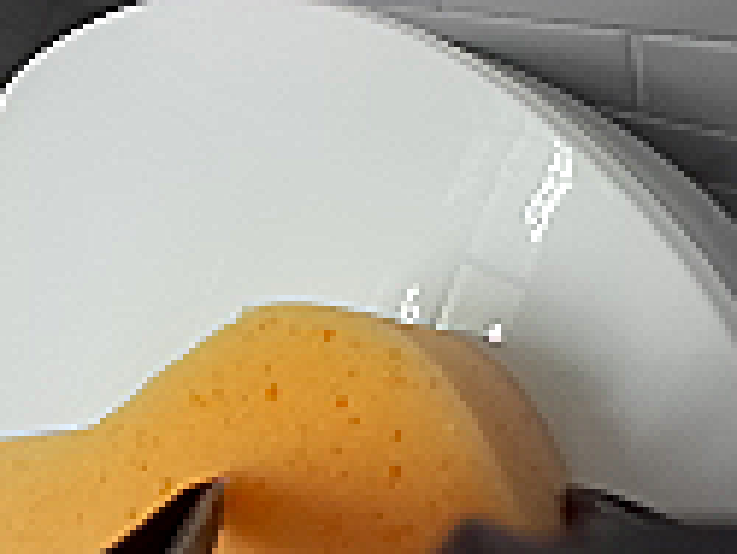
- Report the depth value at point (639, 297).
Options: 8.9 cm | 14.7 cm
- 14.7 cm
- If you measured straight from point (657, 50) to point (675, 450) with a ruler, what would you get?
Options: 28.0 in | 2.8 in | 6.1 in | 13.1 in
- 6.1 in
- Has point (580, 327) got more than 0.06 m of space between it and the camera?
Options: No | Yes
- Yes
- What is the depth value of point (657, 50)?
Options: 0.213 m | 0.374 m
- 0.213 m
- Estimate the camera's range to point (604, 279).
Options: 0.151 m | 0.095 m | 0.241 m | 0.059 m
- 0.151 m
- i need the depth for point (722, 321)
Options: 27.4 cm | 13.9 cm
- 13.9 cm
